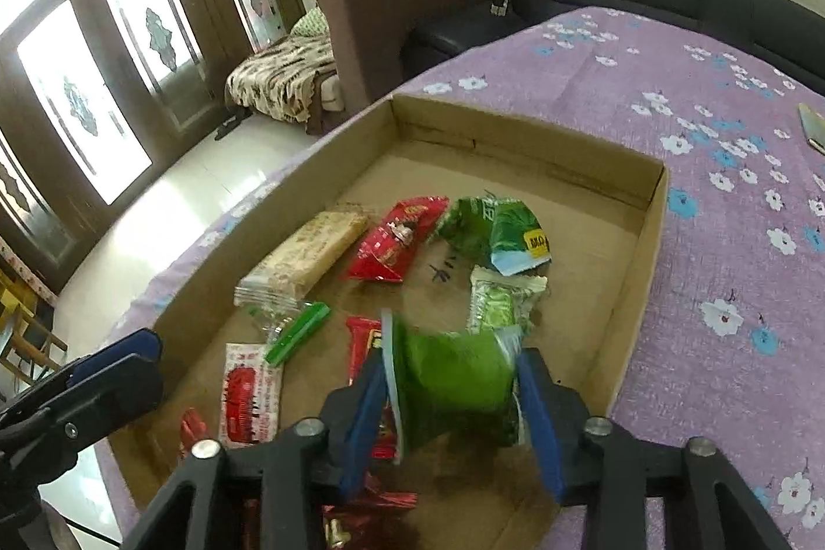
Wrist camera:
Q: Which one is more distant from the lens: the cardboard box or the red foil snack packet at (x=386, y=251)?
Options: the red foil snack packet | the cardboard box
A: the red foil snack packet
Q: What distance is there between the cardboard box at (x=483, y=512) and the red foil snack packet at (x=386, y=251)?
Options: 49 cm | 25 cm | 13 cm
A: 13 cm
